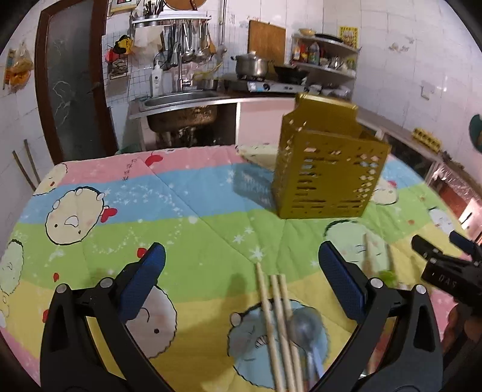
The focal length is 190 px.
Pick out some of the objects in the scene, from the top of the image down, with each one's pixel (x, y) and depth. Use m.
1. wooden cutting board: [268, 40], 1.317 m
2. metal ladle: [188, 54], 1.041 m
3. metal ladle: [201, 56], 1.118 m
4. silver cooking pot: [249, 65], 1.081 m
5. black wok: [289, 74], 1.263 m
6. gas stove: [232, 83], 1.186 m
7. white plastic bottle: [156, 90], 1.129 m
8. metal sink: [173, 100], 0.962 m
9. gold perforated utensil holder: [327, 165], 0.211 m
10. wooden stick: [367, 268], 0.186 m
11. metal ladle: [305, 327], 0.125 m

